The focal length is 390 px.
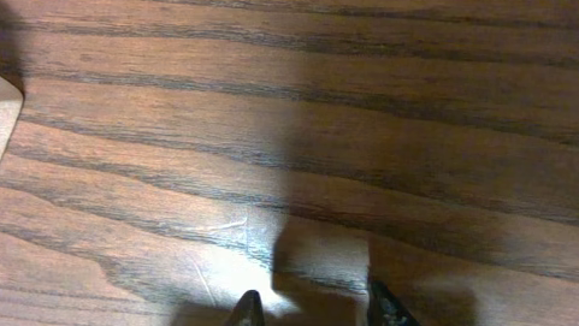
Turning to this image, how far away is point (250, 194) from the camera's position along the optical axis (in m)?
0.102

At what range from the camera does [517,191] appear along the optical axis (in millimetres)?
88

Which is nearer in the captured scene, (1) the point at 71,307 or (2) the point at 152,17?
(2) the point at 152,17

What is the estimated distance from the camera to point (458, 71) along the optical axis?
0.086 metres

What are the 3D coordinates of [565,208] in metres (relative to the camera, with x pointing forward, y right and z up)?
(0.087, 0.064, -0.011)

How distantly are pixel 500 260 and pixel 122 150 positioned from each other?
101 mm

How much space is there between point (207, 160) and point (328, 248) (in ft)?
0.127

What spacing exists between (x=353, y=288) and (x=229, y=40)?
2.75 inches

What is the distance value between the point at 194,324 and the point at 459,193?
0.082m

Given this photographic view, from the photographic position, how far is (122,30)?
0.331 ft

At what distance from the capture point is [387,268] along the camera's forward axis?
98mm

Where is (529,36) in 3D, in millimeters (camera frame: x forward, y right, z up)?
(82, 52, 27)

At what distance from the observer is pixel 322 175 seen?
9.7 cm

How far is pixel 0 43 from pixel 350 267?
111mm

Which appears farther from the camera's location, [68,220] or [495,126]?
[68,220]

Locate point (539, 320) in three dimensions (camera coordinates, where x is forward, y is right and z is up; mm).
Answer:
(92, 62, -39)

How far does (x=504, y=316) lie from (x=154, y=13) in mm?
115

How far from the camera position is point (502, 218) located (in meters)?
0.090

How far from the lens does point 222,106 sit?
0.325 feet

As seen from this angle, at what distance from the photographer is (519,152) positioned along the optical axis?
3.42 inches
